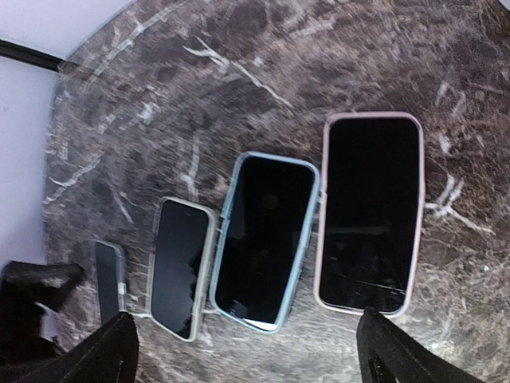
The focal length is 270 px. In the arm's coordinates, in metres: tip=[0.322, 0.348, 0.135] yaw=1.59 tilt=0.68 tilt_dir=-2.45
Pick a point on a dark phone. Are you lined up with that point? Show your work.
Dark phone: pixel (374, 153)
Spot straight below the gripper: (318, 268)
Offset right in the image ≈ 0.045 m
Offset up in the image ≈ 0.086 m
Image right, in the arm's axes = (cos(yaw), sin(yaw)) = (cos(1.59), sin(1.59)) = (-0.019, 1.000)
Image up, in the arm's axes = (-sin(yaw), cos(yaw)) = (-1.000, -0.019)
Move = offset right × image right + offset up × image up = 0.045 × (-0.019, 1.000) + 0.086 × (-1.000, -0.019) = (-0.087, 0.043) m
Target = tip + move = (0.322, 0.348) + (-0.087, 0.043) = (0.235, 0.391) m
Distance to move = √((-0.087)² + 0.043²) = 0.097 m
Lined up (within 0.02 m)? 0.097 ≥ 0.02, so no
